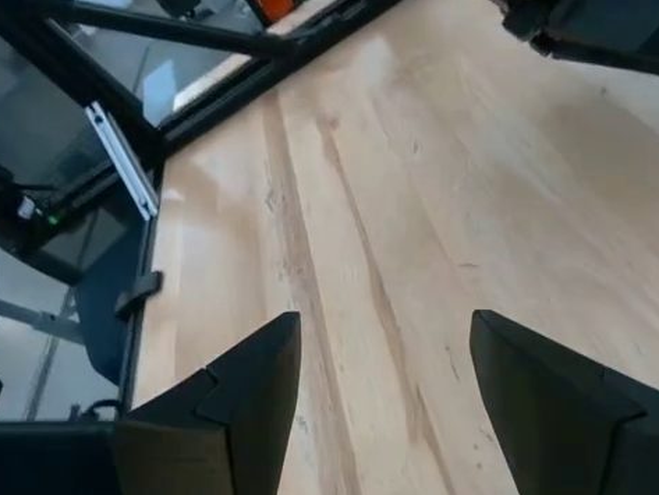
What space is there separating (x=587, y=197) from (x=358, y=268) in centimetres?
15.2

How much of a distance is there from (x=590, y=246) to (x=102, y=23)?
0.521 meters

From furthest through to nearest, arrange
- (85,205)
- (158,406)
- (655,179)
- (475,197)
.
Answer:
1. (85,205)
2. (475,197)
3. (655,179)
4. (158,406)

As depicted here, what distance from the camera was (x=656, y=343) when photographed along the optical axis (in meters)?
0.200

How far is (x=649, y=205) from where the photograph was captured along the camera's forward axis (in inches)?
9.34

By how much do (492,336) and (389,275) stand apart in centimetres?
21.6

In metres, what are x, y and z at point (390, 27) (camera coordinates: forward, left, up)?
(0.499, -0.068, 0.245)

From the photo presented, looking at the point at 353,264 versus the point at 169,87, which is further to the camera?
the point at 169,87

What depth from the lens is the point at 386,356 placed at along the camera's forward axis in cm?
27.1

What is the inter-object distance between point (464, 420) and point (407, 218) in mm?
148

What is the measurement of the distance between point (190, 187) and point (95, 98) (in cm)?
15.9

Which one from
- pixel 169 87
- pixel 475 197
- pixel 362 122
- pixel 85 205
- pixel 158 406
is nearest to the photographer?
pixel 158 406

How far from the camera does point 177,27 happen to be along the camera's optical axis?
50.6 centimetres

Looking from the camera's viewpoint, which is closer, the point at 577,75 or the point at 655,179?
the point at 655,179

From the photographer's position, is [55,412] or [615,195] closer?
[615,195]

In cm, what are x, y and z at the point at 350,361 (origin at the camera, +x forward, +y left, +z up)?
(28.3, -1.3, -7.2)

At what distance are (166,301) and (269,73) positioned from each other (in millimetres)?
310

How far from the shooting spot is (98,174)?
2.160 ft

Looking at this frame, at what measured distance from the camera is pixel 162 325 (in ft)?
1.347

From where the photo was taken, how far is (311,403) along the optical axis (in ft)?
0.921

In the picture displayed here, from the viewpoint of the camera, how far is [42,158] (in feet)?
3.517

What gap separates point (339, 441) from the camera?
25.7cm

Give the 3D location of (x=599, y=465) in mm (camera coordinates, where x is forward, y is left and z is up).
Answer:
(59, -36, -29)
